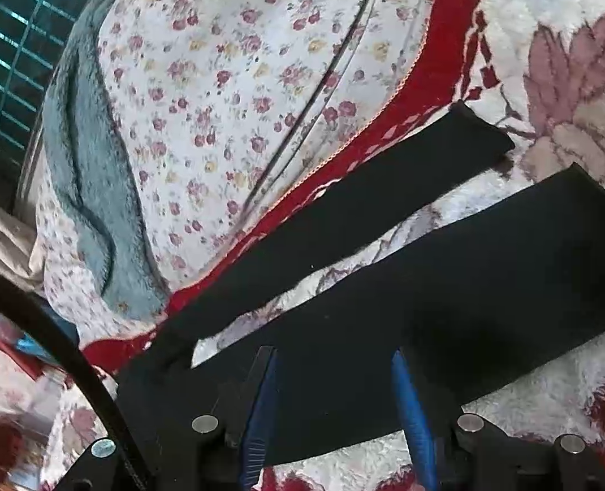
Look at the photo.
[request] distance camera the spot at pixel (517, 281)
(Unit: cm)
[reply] Its depth is about 13.4 centimeters.
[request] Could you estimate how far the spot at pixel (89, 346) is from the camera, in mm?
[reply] 814 millimeters from the camera.
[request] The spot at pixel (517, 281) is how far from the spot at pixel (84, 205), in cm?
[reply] About 84.1 centimeters, straight-line.
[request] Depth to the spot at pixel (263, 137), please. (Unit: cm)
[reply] About 51.3 centimeters.
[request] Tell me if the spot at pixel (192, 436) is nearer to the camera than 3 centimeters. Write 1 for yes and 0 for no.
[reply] 0
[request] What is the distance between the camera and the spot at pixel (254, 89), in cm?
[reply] That's 50.8 centimeters.
